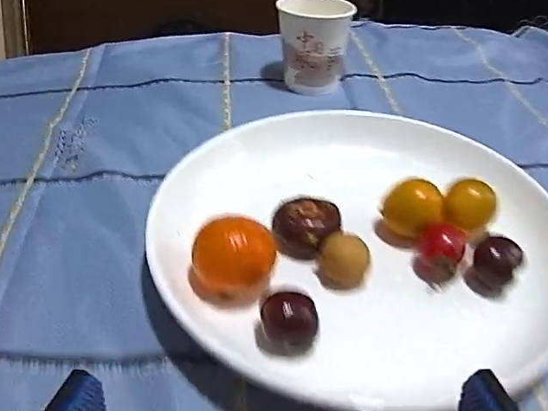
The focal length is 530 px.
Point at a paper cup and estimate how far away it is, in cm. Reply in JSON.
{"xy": [315, 44], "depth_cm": 45.7}
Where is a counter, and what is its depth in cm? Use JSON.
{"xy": [12, 276], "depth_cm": 30.4}
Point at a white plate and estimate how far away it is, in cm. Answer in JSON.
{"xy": [376, 371], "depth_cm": 25.8}
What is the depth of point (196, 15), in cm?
120.6
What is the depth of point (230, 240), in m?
0.270
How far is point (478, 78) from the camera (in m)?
0.550
